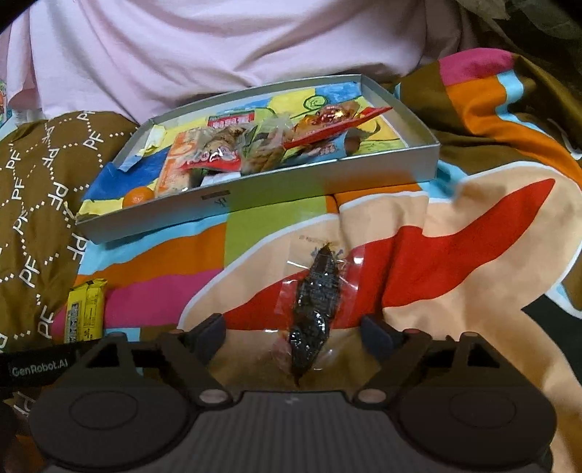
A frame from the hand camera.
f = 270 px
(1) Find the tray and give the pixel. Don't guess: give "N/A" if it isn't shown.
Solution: <327, 186>
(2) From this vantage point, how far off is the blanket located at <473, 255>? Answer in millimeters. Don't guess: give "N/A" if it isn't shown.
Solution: It's 157 mm away.
